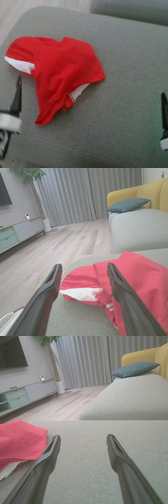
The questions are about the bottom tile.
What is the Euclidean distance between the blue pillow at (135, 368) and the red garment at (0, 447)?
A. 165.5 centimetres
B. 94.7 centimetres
A.
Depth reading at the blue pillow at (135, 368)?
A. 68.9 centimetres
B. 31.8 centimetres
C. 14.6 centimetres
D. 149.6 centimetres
D.
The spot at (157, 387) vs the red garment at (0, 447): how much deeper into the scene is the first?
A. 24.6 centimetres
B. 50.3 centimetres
B.
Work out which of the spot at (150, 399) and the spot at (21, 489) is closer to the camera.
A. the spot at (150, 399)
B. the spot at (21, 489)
B.
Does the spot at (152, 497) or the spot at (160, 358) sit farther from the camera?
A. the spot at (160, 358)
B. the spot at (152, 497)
A.
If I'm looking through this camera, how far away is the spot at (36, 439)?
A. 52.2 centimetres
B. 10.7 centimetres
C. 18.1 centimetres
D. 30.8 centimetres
D.
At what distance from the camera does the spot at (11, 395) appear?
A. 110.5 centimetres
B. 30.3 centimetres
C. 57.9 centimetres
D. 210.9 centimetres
D.
